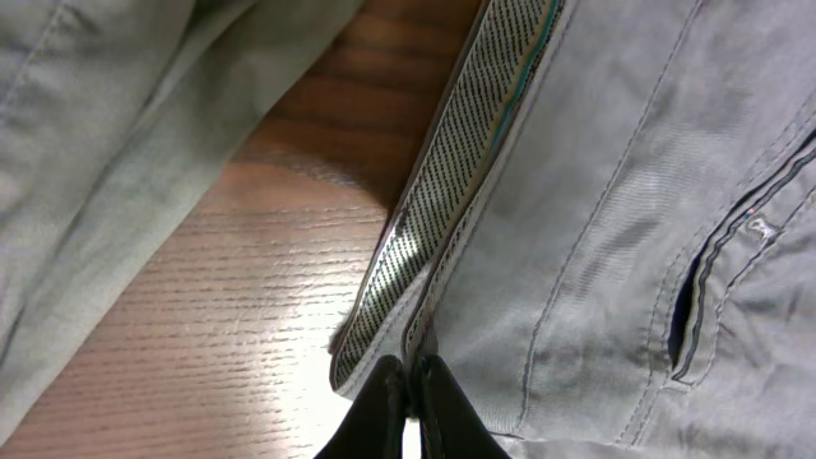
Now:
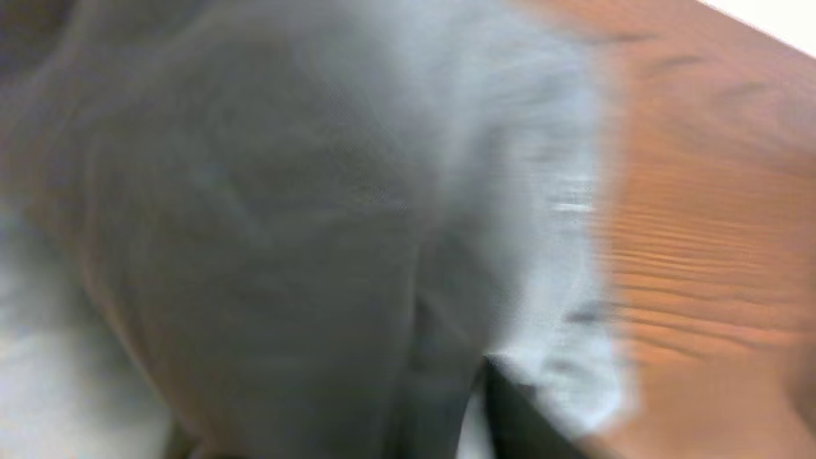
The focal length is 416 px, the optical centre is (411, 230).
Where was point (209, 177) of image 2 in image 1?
out of view
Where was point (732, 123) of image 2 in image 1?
out of view
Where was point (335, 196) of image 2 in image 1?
out of view
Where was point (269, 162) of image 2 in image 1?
out of view
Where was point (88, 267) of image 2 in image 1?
out of view
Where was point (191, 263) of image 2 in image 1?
out of view
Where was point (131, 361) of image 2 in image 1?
out of view
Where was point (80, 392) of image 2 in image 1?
out of view
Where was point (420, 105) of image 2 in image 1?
out of view
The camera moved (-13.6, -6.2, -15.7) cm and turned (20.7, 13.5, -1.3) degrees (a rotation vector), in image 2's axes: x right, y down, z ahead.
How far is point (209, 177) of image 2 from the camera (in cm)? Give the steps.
Same point in image 1: out of view, so can't triangulate
Depth ≈ 20.6 cm
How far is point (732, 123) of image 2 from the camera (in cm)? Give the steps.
Same point in image 1: out of view, so can't triangulate
Depth ≈ 40.5 cm
